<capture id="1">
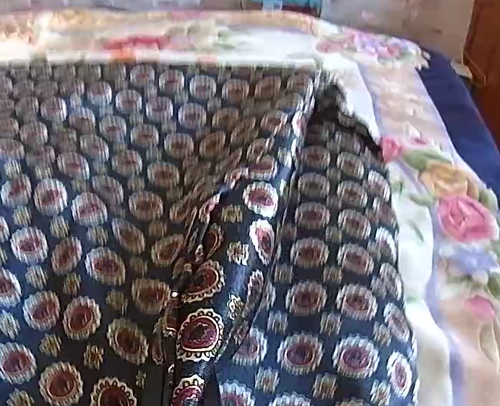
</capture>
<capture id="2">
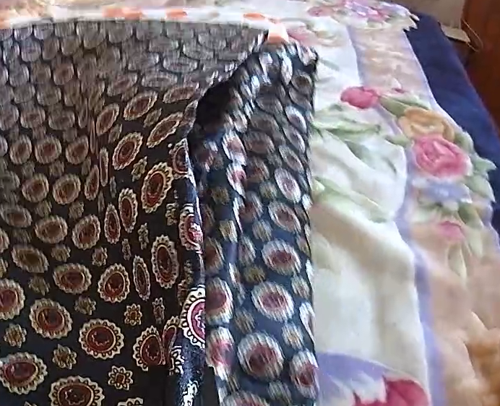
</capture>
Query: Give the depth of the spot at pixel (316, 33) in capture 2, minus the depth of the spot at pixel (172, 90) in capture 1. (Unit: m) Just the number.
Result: 0.754
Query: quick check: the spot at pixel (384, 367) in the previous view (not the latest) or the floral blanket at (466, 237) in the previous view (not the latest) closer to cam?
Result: spot at pixel (384, 367) in the previous view (not the latest)
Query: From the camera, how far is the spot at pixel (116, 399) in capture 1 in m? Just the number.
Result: 0.134
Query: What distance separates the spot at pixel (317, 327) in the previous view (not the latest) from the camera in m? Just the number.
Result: 0.157
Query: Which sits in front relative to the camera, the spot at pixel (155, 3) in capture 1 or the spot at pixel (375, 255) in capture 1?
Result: spot at pixel (375, 255) in capture 1
